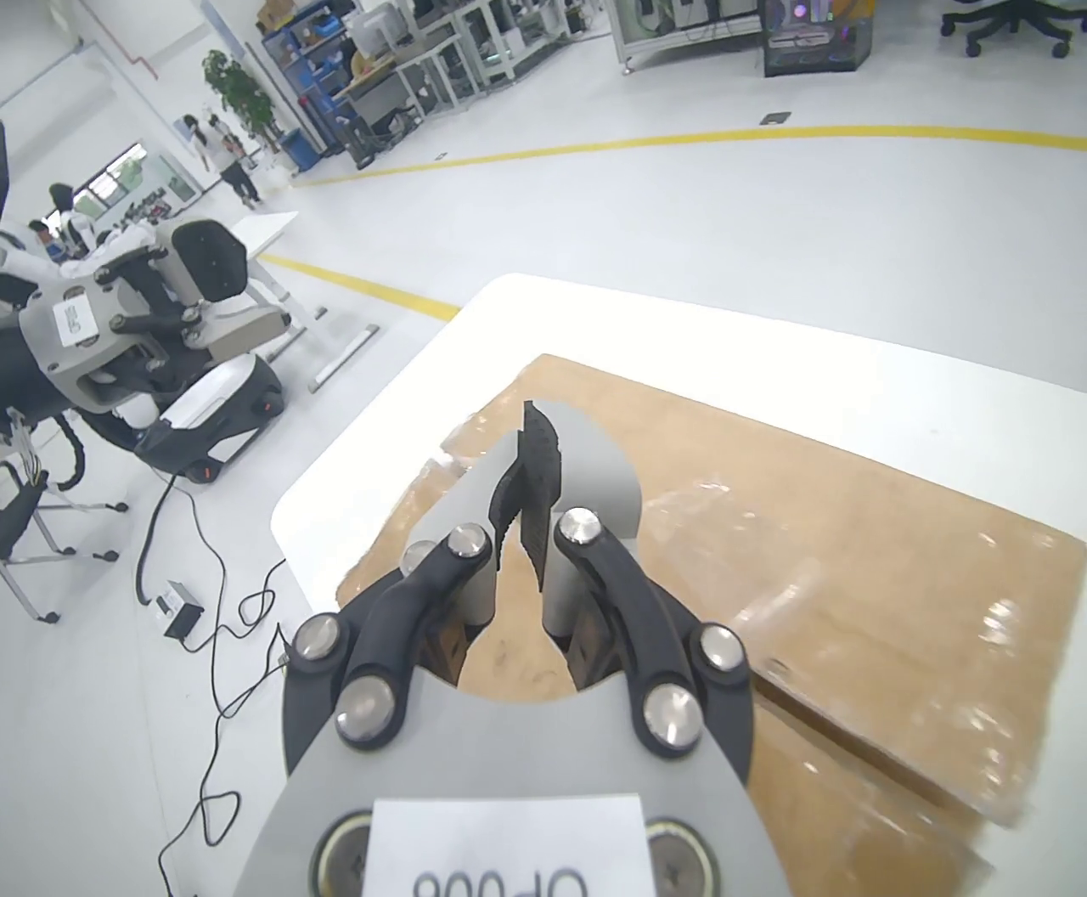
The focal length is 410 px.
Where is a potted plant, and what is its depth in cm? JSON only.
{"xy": [239, 92], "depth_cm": 426.4}
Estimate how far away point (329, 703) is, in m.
0.061
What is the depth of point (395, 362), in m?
1.862
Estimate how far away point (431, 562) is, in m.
0.080
